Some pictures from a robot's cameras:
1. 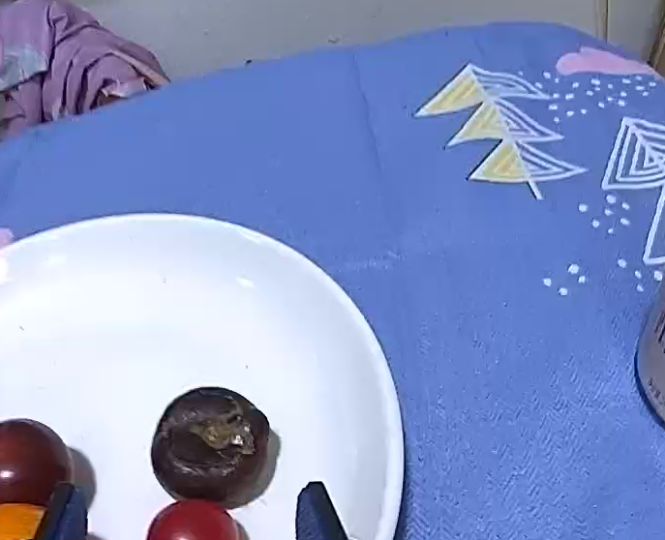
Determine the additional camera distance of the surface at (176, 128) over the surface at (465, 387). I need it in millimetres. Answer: The distance from the camera to the surface at (176, 128) exceeds that to the surface at (465, 387) by 172 mm.
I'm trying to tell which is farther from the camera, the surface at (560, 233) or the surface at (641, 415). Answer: In this photo, of the surface at (560, 233) and the surface at (641, 415), the more distant one is the surface at (560, 233).
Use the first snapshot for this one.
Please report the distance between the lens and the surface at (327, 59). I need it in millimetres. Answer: The distance between the lens and the surface at (327, 59) is 445 mm.
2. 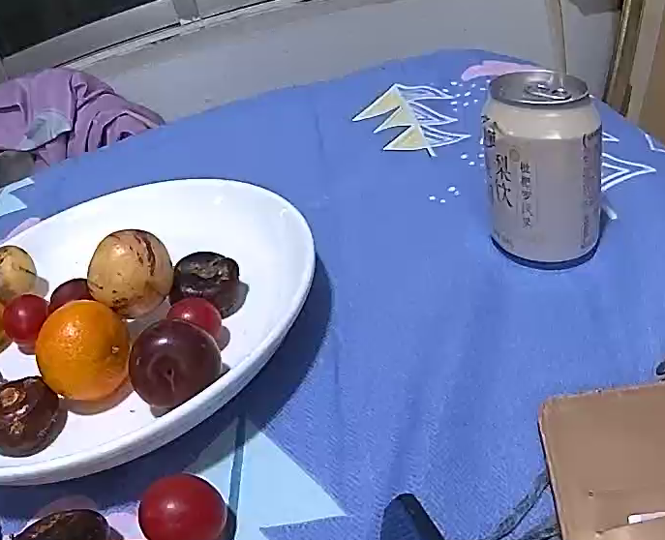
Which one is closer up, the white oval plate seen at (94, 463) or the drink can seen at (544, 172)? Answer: Weighing the white oval plate seen at (94, 463) against the drink can seen at (544, 172) for camera distance, the nearer is the white oval plate.
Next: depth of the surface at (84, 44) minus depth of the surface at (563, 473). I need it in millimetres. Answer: From the camera, the surface at (84, 44) is more distant than the surface at (563, 473) by 1157 mm.
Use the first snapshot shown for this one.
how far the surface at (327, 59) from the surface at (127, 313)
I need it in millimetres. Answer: distance from the surface at (327, 59) to the surface at (127, 313) is roughly 279 mm
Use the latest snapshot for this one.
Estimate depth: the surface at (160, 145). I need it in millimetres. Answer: The distance between the lens and the surface at (160, 145) is 549 mm.
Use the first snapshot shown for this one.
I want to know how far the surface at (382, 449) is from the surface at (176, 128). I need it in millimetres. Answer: The straight-line distance between the surface at (382, 449) and the surface at (176, 128) is 295 mm.
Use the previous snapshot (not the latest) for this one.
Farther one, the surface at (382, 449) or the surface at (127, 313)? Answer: Depth comparison of the surface at (382, 449) and the surface at (127, 313): the farther is the surface at (127, 313).
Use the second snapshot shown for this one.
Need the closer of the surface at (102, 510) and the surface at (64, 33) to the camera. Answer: Comparing the surface at (102, 510) with the surface at (64, 33), the nearer to the camera is the surface at (102, 510).
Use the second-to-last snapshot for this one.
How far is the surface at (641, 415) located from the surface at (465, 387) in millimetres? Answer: Measured in 3D, the distance from the surface at (641, 415) to the surface at (465, 387) is 72 mm.
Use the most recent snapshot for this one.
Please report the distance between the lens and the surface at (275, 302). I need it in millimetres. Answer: The camera is separated from the surface at (275, 302) by 302 mm.
